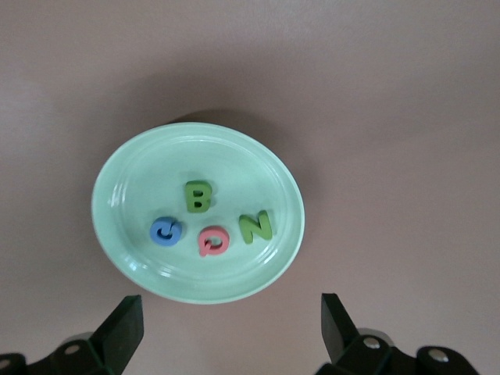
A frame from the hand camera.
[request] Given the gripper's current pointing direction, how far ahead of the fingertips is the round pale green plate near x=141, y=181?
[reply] 13 cm.
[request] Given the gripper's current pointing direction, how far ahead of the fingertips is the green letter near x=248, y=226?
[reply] 14 cm.
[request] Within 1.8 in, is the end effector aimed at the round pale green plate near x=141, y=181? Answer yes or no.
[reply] No.
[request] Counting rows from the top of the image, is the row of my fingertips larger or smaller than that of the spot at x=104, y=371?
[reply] Smaller.
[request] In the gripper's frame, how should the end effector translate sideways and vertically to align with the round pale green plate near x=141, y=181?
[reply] Left: 9 cm / up: 5 cm.
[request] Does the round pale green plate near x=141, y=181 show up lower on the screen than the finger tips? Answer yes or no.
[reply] No.
